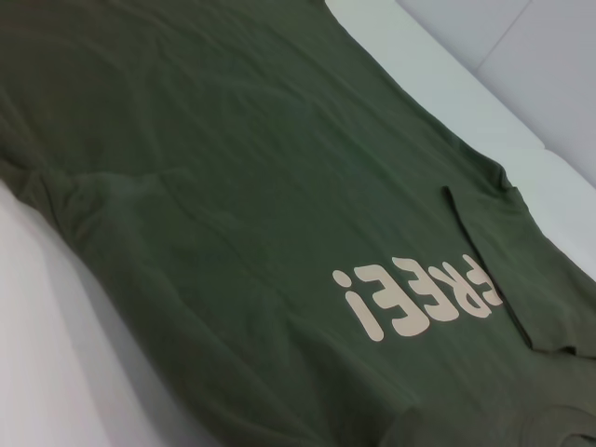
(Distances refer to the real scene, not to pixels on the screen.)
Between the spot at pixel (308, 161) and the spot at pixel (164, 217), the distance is 16.1 centimetres.
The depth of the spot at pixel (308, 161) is 42.7 centimetres.
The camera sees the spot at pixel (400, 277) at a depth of 37.5 centimetres.
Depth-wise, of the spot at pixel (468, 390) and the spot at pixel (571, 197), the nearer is the spot at pixel (468, 390).
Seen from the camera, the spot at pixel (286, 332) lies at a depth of 27.7 centimetres.
